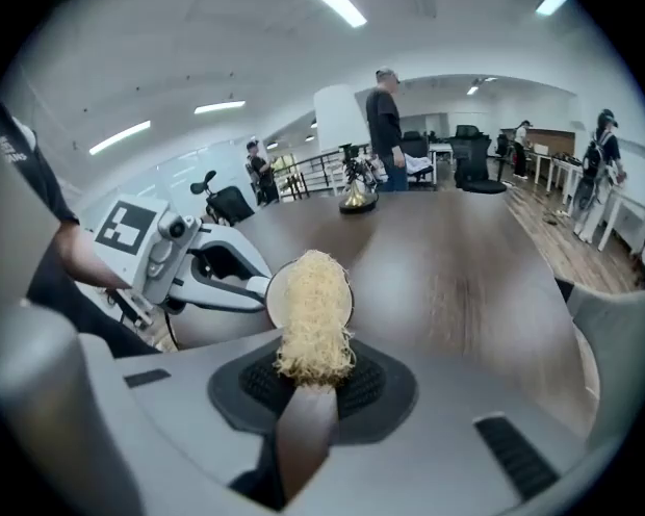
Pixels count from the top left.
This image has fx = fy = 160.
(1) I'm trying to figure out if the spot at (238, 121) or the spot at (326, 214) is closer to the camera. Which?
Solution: the spot at (326, 214)
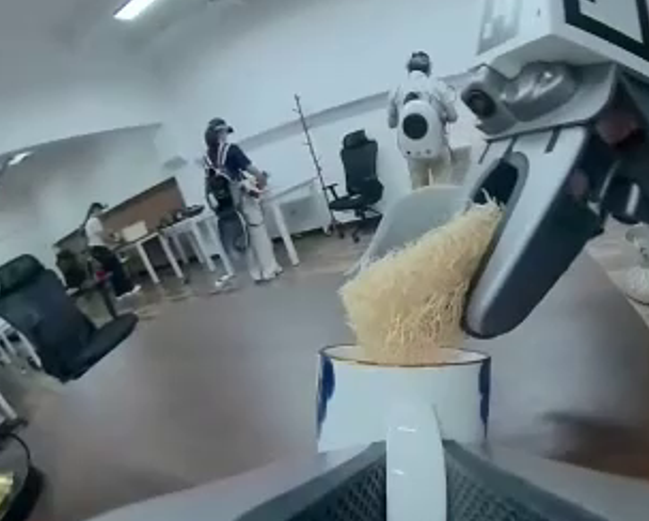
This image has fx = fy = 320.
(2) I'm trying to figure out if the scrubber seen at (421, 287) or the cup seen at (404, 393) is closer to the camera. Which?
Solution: the cup
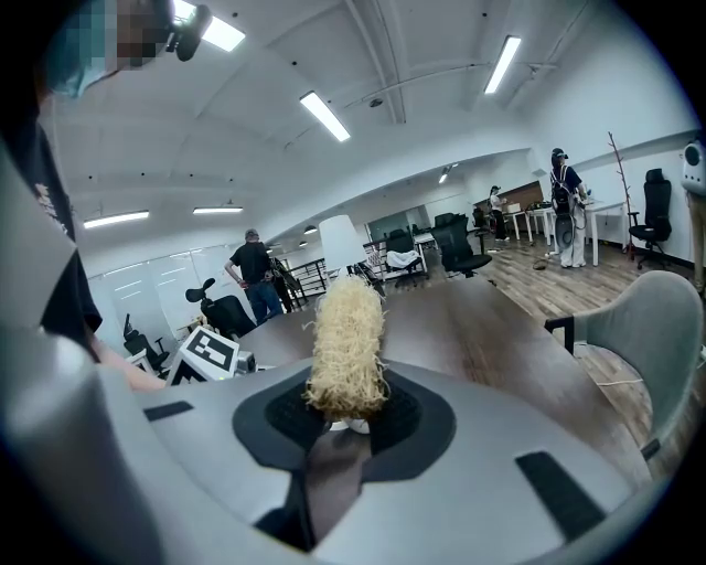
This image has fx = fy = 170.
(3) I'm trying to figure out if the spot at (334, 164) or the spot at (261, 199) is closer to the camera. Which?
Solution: the spot at (334, 164)
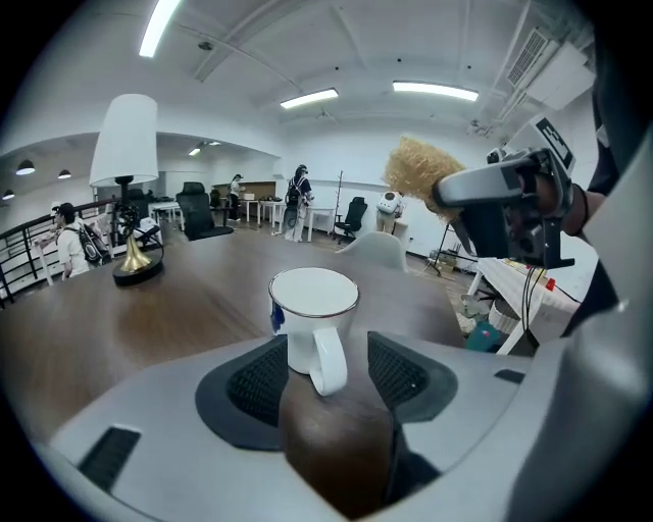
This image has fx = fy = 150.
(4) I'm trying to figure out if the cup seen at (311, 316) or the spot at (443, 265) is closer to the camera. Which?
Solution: the cup seen at (311, 316)
